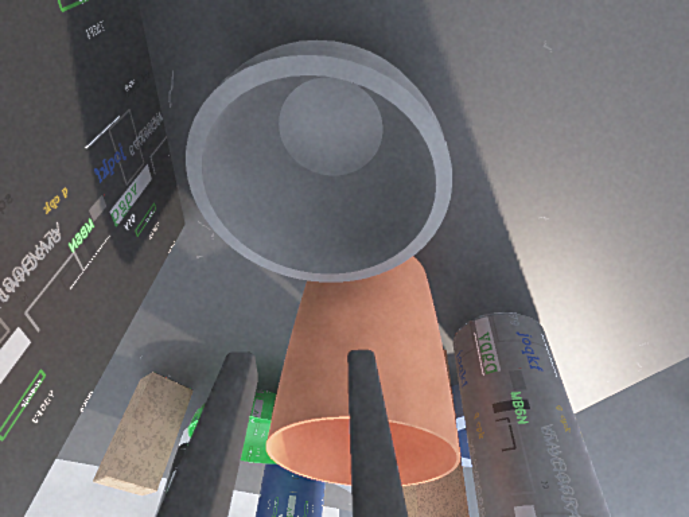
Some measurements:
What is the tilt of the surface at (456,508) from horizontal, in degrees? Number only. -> 90
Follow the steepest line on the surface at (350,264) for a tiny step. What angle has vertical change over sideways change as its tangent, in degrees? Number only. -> 87
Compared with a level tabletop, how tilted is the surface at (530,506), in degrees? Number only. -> 90
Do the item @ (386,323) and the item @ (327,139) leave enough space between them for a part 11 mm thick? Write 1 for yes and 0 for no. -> 1
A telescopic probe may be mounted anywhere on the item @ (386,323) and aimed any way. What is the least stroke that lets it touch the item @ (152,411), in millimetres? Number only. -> 158
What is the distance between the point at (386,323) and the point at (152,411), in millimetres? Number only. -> 226
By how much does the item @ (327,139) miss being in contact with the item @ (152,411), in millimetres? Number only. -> 208
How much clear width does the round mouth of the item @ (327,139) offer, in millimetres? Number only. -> 72
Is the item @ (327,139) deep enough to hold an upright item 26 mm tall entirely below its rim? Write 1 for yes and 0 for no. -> 1
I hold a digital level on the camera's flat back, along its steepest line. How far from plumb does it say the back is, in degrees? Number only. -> 45
